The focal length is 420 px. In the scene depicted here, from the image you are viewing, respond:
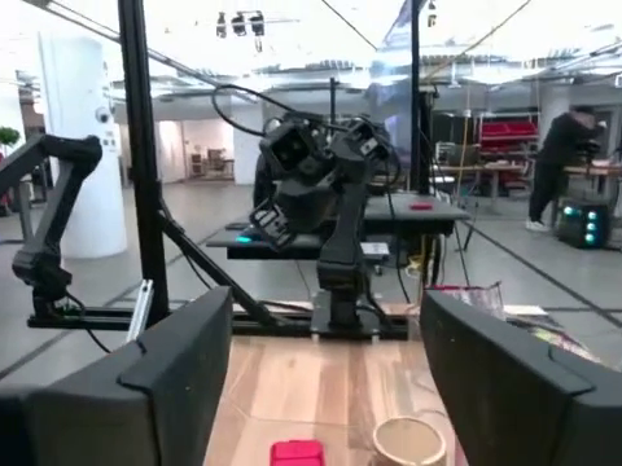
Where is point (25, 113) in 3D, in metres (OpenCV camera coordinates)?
(-3.484, -1.462, 4.919)

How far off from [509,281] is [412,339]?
332.2 cm

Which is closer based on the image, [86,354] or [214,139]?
[86,354]

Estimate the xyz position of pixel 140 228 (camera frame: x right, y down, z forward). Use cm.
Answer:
(-31.7, -0.8, 76.5)

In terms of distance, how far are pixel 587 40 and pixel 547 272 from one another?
3.006 meters

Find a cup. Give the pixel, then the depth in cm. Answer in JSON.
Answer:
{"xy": [406, 442], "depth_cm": 34.6}

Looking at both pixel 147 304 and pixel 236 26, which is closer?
pixel 147 304

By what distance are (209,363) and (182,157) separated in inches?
215.83

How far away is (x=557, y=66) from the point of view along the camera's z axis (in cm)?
515.4

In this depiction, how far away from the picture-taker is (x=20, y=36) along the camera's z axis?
4.444 metres

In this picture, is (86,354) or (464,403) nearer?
(464,403)

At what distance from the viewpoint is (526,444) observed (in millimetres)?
68

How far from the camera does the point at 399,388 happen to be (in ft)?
2.038

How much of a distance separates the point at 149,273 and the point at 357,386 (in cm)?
43.5

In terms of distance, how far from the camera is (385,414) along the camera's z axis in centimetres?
56.3

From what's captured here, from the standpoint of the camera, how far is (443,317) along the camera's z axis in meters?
0.094

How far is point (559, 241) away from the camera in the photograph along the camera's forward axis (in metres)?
5.100

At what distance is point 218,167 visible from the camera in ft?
17.655
